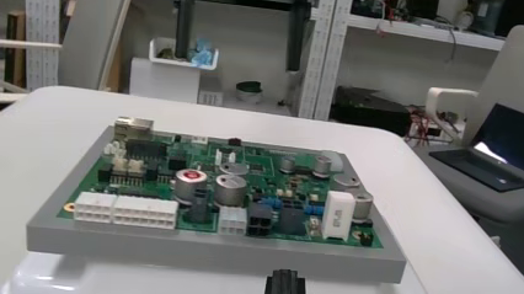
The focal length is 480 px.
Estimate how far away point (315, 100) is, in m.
2.975
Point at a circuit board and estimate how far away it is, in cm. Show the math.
Location: (202, 187)
Opposite edges: (63, 182), (381, 216)
Size in pixels = sqrt((381 - 63)^2 + (216 - 182)^2) = 320 px
Physical size ≈ 19.3 cm
Distance from the camera = focal length * physical size / size in pixels = 480 * 19.3 / 320 = 28.9 cm
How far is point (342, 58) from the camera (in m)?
3.200
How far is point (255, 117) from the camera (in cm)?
99.8
